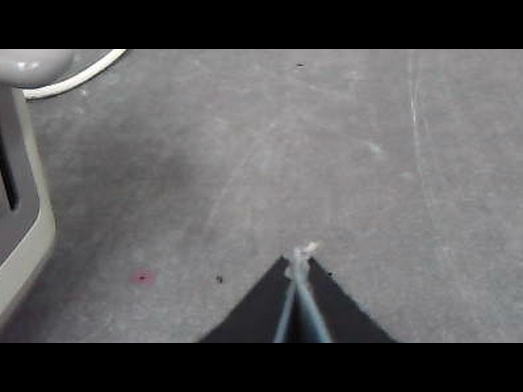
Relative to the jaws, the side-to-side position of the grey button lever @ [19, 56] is 10 centimeters left.
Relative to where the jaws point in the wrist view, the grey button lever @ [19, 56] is 3 centimeters up.
